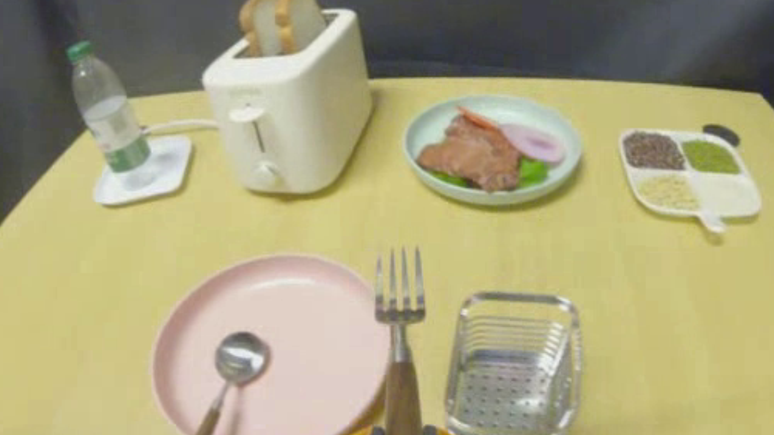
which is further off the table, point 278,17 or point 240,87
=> point 278,17
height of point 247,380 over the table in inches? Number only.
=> 0.0
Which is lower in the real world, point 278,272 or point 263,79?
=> point 278,272
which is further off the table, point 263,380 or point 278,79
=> point 278,79
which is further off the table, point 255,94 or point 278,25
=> point 278,25
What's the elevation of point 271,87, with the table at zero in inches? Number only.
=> 6.4
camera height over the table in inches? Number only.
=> 14.4
